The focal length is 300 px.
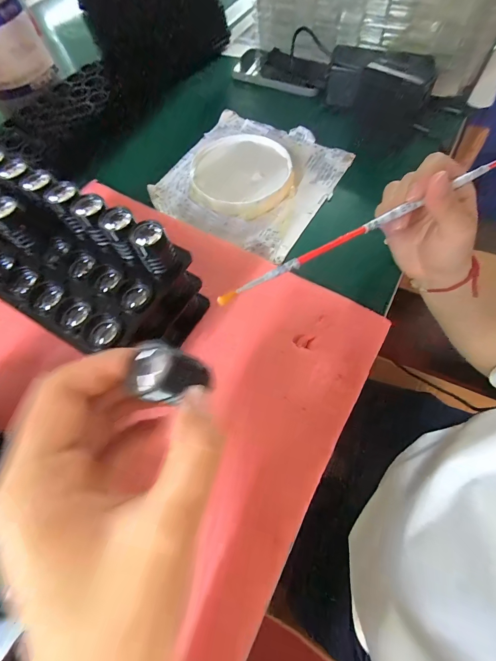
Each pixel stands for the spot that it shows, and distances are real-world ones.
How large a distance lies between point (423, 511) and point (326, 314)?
0.197m

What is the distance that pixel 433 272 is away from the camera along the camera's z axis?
0.269 m

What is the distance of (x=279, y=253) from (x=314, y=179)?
0.407 ft

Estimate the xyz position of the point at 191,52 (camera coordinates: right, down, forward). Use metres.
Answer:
(-0.089, -0.449, 0.476)

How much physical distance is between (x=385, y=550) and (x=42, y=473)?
0.341 metres

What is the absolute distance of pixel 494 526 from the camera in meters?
0.215

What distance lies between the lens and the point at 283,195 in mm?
349

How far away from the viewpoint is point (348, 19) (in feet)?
1.306

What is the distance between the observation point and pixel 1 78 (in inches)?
15.03

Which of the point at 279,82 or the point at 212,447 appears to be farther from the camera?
the point at 279,82

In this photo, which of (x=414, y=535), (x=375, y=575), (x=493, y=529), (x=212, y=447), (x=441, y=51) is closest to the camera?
(x=212, y=447)

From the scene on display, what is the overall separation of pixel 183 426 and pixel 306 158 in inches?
15.03

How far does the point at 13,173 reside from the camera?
23.3cm

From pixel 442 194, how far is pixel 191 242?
238 mm

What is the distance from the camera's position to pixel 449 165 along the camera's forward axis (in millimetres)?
218

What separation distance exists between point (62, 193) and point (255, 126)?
0.987 feet

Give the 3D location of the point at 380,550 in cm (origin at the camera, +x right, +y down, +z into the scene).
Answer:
(13.8, 22.7, 31.5)

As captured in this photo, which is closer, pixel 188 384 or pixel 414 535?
pixel 188 384

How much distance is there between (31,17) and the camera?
0.373 m

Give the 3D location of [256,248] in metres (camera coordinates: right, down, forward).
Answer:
(0.010, -0.086, 0.314)

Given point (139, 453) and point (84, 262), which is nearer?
point (139, 453)

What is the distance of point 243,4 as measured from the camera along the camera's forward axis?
0.541m

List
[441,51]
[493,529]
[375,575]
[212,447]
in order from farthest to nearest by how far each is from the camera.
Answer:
[441,51] → [375,575] → [493,529] → [212,447]
